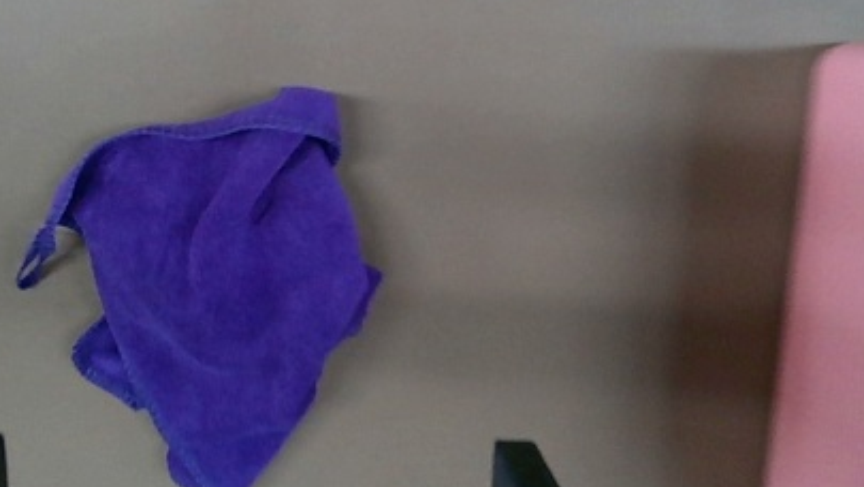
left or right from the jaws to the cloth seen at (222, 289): Left.
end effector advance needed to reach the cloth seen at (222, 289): 18.6 cm.
